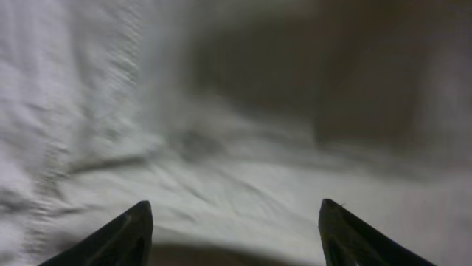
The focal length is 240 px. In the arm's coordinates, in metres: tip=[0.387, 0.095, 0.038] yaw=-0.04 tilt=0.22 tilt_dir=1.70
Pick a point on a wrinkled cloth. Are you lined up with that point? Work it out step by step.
Wrinkled cloth: pixel (136, 77)
Spot straight below the gripper: (237, 173)
Error right in the picture: about -0.056 m
Error up in the picture: about 0.056 m
Picture right, in the arm's axes = (cos(yaw), sin(yaw)) = (cos(-0.04), sin(-0.04)) = (0.999, -0.040)
Picture up, in the arm's axes = (-sin(yaw), cos(yaw)) = (0.040, 0.999)
Move = error right * picture right + error up * picture up = -0.056 * (0.999, -0.040) + 0.056 * (0.040, 0.999) = (-0.054, 0.058) m
Target = tip + move = (0.387, 0.095) + (-0.054, 0.058) = (0.333, 0.153) m
Length of the move = sqrt((-0.054)^2 + 0.058^2) = 0.079 m
Lined up (within 0.02 m)? 0.079 >= 0.02, so no
